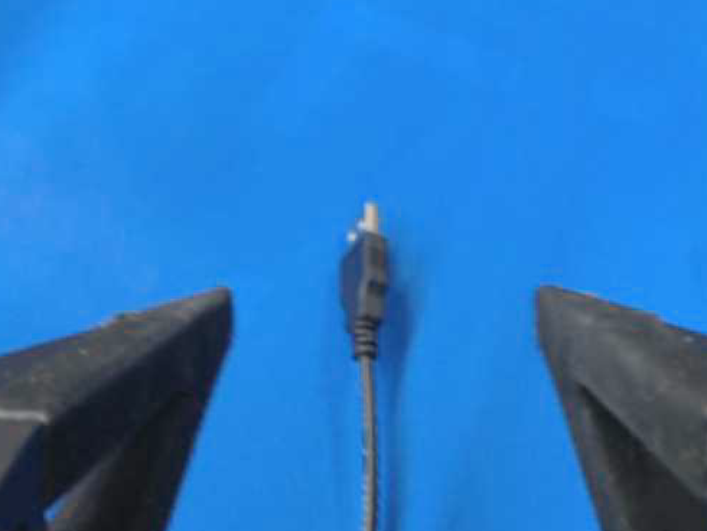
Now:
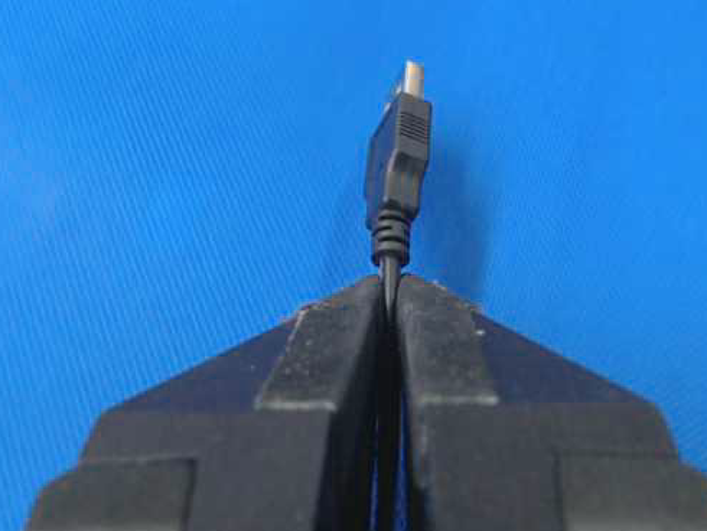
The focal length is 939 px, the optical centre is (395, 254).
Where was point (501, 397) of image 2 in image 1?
on the gripper
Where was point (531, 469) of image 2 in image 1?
on the gripper
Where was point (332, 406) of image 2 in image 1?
on the gripper
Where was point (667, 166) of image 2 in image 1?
hidden
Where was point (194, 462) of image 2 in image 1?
on the gripper
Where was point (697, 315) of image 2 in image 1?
hidden
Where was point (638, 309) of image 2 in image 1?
hidden
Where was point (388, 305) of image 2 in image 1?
on the gripper
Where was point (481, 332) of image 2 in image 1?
on the gripper
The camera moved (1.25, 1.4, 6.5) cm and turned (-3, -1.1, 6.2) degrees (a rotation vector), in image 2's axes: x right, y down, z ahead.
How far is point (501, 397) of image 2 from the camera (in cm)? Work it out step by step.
Same point in image 1: it moves with the camera, so can't triangulate
Estimated depth ≈ 9.7 cm
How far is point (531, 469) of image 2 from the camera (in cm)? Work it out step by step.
Same point in image 1: it moves with the camera, so can't triangulate
Estimated depth ≈ 8.1 cm
